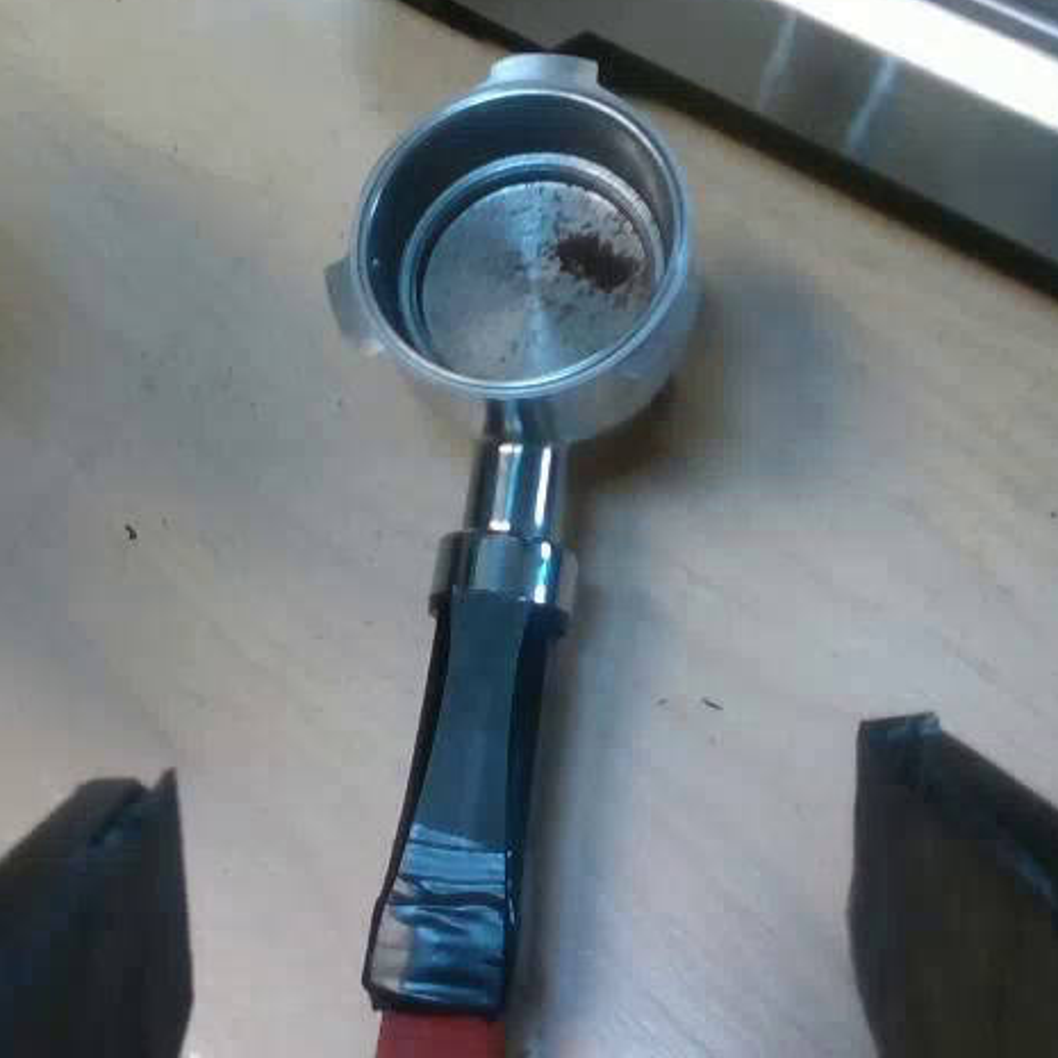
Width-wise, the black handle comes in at 0.8 in.
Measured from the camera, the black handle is 9.1 in away.
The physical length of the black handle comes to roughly 2.7 in.
